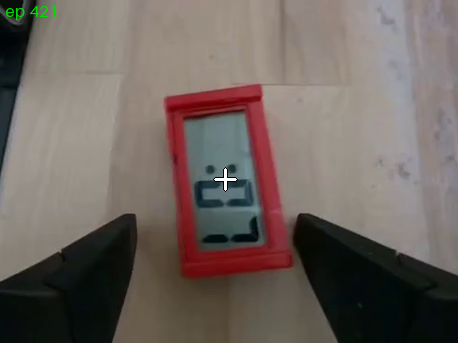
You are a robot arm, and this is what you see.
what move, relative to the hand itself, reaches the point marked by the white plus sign That's 0.3 centimetres right, 1.6 centimetres up and 0.3 centimetres forward.
